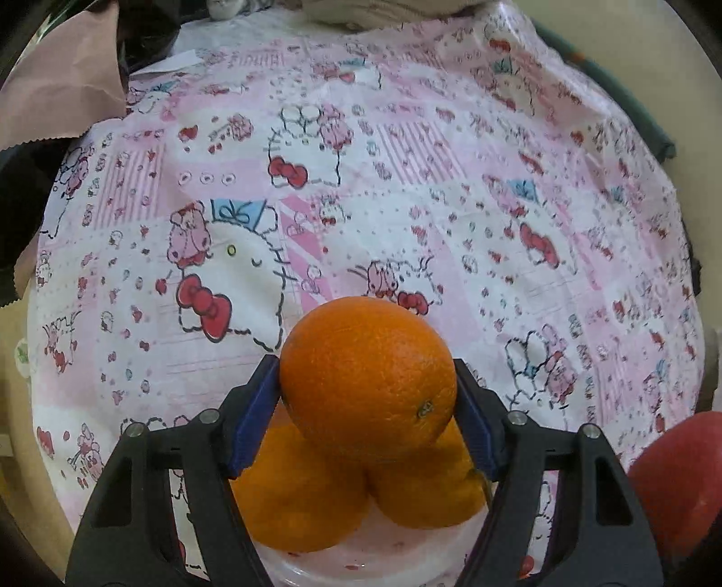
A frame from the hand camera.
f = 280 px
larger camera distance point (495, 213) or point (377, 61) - Point (377, 61).
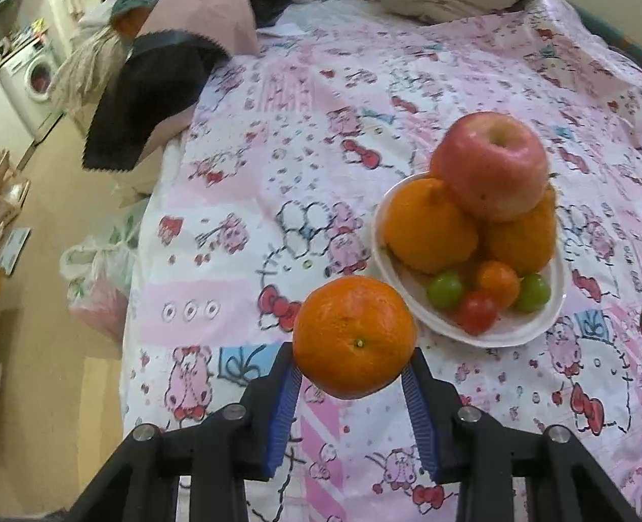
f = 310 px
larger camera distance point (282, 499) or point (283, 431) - Point (282, 499).
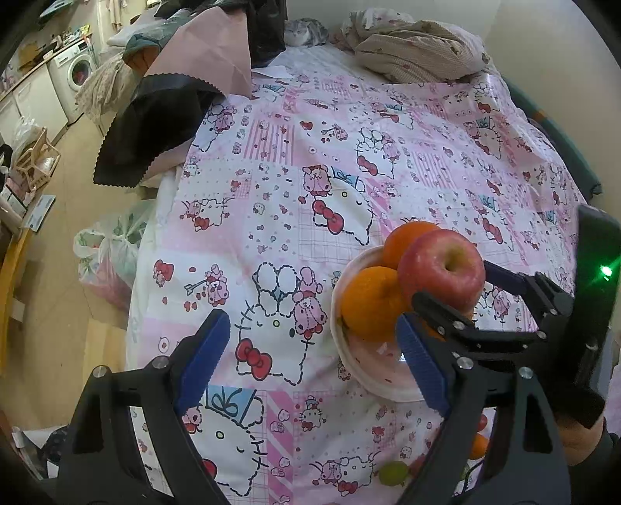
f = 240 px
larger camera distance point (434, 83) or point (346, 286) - Point (434, 83).
